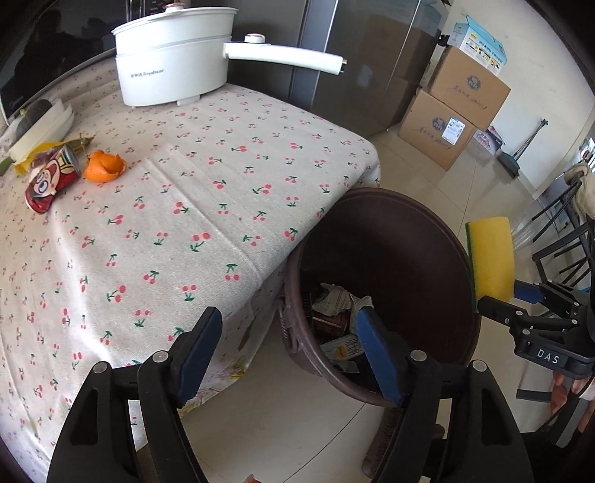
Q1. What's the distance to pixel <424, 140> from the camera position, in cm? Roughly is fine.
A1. 88 centimeters

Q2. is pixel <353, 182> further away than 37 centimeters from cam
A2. no

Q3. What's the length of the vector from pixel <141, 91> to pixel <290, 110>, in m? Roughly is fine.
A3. 0.26 meters

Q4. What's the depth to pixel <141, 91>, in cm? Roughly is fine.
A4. 24 centimeters

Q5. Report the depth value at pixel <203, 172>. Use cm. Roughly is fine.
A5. 21 centimeters

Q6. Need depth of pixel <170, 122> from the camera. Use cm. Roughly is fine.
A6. 26 centimeters

